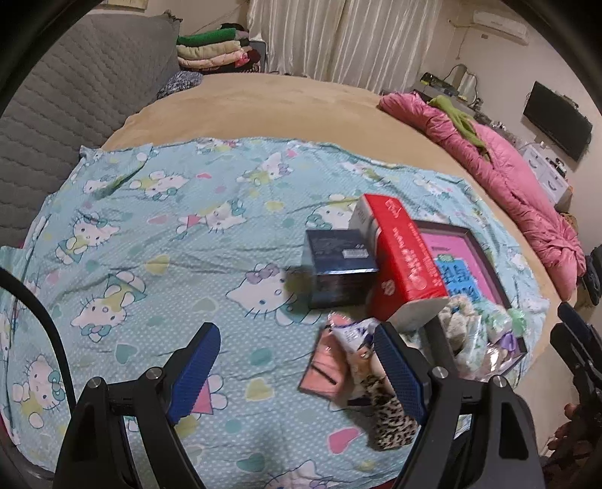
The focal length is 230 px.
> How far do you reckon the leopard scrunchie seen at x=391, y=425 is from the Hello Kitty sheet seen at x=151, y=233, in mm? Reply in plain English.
Just about 395 mm.
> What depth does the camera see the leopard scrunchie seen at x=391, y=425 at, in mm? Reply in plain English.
It's 174 mm away.
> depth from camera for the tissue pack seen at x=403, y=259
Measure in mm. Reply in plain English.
About 237 mm from the camera.
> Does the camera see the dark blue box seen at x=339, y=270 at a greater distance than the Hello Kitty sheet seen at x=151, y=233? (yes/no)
no
